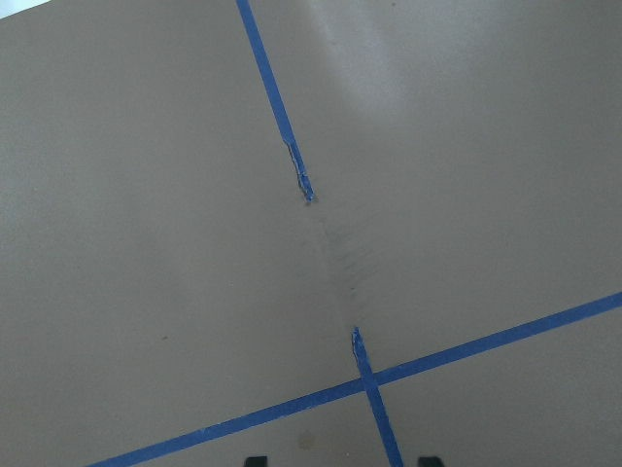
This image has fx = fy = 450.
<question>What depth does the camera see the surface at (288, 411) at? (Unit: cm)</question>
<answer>It's about 34.4 cm away.</answer>
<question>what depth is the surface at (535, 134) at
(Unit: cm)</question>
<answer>I'd say 35.8 cm.</answer>
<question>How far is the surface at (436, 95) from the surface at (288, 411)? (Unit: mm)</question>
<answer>It comes to 276 mm.</answer>
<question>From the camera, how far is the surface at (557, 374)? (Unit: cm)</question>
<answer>The surface at (557, 374) sits about 33.3 cm away.</answer>
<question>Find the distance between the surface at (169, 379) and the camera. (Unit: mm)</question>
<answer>355 mm, roughly.</answer>
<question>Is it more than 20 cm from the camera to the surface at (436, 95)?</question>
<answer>yes</answer>
